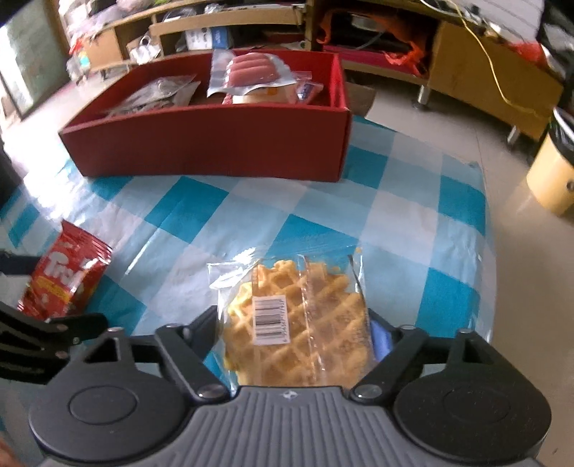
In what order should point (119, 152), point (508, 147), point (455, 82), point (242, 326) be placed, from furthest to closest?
point (508, 147), point (455, 82), point (119, 152), point (242, 326)

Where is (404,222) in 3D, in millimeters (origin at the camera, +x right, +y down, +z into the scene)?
(92, -22, 198)

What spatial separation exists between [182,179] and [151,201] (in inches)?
1.38

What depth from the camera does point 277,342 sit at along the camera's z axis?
0.379ft

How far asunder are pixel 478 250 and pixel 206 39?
1.198 meters

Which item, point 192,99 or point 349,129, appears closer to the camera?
point 349,129

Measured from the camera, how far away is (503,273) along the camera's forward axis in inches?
18.12

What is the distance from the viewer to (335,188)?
0.714ft

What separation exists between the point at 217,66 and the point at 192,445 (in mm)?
269

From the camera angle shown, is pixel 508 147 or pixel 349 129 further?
pixel 508 147

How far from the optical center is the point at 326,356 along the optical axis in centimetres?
11.2

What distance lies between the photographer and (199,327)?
0.356 feet

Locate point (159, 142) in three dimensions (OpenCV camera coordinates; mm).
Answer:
(-110, -91, 197)

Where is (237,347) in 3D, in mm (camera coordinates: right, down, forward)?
(-24, 45, 117)

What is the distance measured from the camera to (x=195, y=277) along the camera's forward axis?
0.582ft

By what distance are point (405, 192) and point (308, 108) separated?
11.2 cm

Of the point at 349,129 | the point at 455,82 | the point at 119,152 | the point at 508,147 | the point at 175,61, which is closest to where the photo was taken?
the point at 349,129

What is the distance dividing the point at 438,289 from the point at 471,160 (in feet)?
2.391

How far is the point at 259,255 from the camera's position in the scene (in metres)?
0.150

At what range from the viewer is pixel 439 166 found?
9.28 inches

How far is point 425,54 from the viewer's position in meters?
0.626

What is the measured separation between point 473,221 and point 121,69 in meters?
2.075

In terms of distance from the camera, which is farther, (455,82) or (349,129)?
(455,82)
